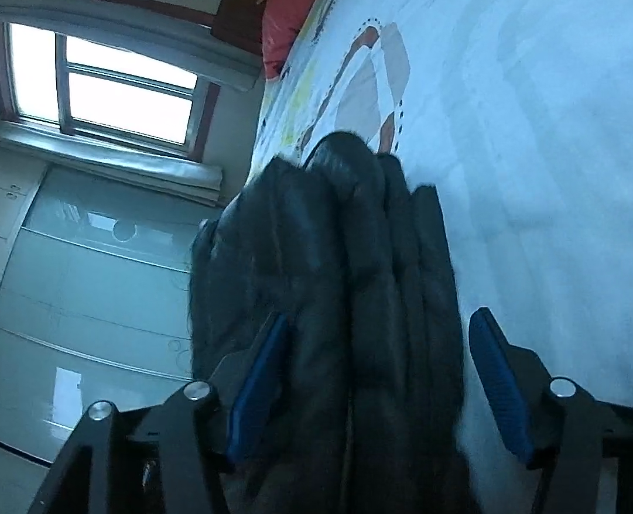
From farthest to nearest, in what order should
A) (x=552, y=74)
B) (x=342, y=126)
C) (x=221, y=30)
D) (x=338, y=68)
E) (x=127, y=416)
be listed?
(x=221, y=30) > (x=338, y=68) > (x=342, y=126) > (x=552, y=74) > (x=127, y=416)

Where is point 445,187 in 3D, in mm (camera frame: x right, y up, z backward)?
(67, 36, -177)

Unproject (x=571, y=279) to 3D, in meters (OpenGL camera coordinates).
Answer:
(0.083, -0.009, -0.097)

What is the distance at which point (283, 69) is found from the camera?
1073mm

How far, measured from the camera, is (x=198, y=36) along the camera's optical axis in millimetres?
1479

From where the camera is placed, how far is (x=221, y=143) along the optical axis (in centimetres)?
210.0

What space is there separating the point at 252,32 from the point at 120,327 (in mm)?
1841

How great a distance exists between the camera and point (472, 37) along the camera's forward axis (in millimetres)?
171

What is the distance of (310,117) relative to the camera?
0.52 m

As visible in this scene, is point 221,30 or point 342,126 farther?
point 221,30

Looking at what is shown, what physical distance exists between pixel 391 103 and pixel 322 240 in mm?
173

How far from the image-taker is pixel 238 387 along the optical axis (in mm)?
88

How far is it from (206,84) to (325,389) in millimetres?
2059

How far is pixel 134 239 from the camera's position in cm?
232.9

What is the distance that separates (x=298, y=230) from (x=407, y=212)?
56 millimetres

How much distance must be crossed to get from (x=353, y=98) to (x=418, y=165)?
0.19 m

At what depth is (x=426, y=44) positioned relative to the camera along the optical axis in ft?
0.74

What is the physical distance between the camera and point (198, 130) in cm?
206.2

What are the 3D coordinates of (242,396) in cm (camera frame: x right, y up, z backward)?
(-2.0, -3.5, -8.6)

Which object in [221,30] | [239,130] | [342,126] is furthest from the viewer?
[239,130]

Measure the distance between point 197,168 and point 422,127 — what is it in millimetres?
2315

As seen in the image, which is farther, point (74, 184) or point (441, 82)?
point (74, 184)

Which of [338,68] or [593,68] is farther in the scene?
[338,68]
